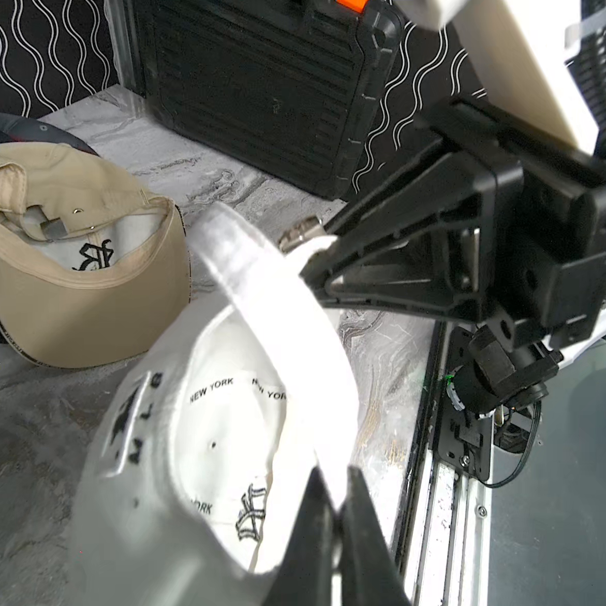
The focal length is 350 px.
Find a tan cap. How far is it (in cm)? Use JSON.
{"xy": [79, 319], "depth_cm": 35.6}
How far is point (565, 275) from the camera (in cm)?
12.6
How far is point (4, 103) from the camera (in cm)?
52.5
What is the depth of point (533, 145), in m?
0.13
